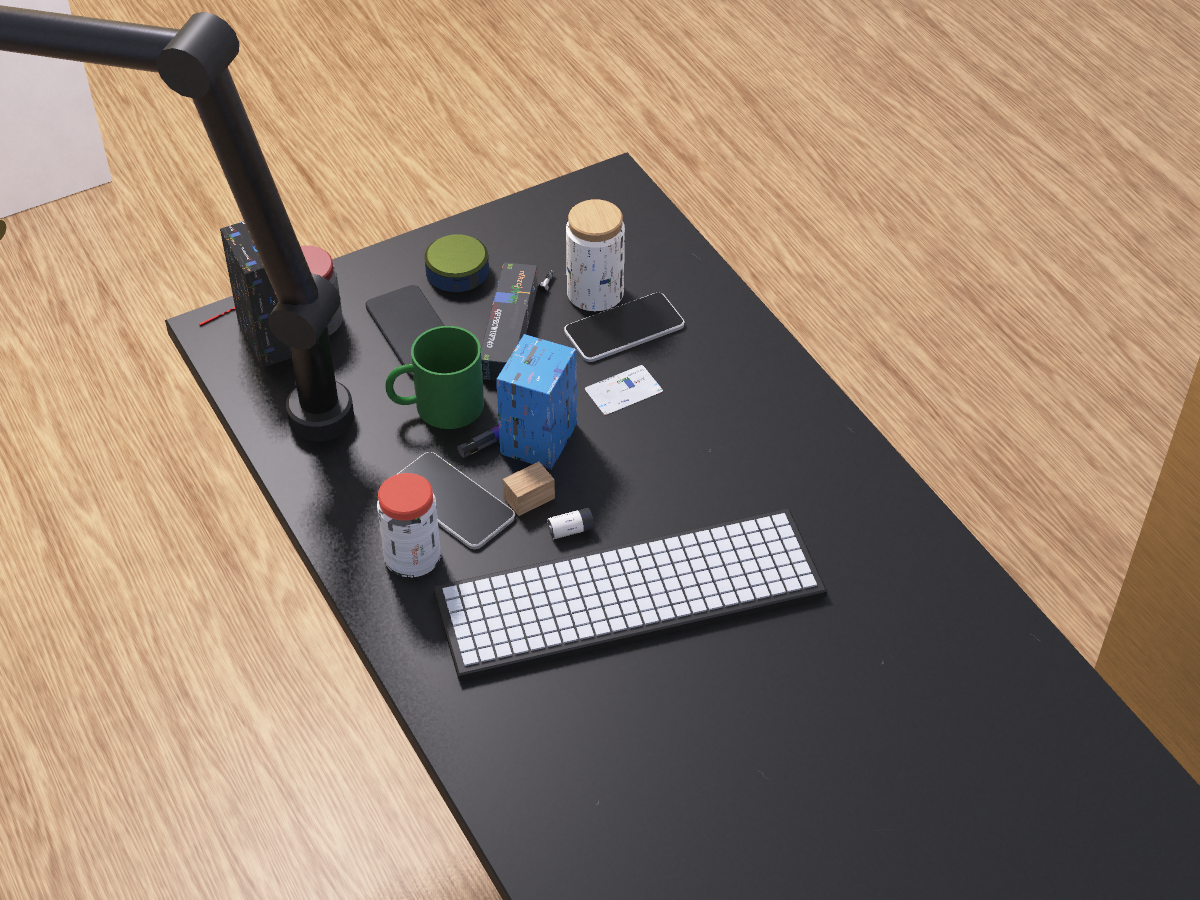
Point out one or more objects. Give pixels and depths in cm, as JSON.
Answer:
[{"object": "phone", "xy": [623, 327], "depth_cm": 246.8}, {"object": "box", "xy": [537, 401], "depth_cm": 223.0}]

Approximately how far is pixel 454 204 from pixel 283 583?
1049 mm

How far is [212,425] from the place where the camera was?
3.60m

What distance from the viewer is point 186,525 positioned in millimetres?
3434

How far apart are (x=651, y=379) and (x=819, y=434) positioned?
8.95 inches

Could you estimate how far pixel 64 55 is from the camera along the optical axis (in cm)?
202.6

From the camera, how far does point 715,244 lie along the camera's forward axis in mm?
3944

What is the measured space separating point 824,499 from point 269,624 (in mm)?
1333

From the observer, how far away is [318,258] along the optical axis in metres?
2.42

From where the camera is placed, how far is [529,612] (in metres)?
2.15

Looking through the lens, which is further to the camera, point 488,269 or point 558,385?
point 488,269

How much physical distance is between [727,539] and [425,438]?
406 mm

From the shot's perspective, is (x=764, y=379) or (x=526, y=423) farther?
(x=764, y=379)

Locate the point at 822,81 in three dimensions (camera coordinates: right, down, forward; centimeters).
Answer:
(50.7, -84.0, 431.5)

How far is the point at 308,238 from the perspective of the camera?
395.4 centimetres

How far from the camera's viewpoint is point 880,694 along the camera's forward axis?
209.3 cm

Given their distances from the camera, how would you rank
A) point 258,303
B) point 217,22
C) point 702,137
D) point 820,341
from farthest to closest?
point 702,137 > point 820,341 > point 258,303 > point 217,22

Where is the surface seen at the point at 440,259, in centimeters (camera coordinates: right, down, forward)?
(-21.2, -25.3, 251.5)
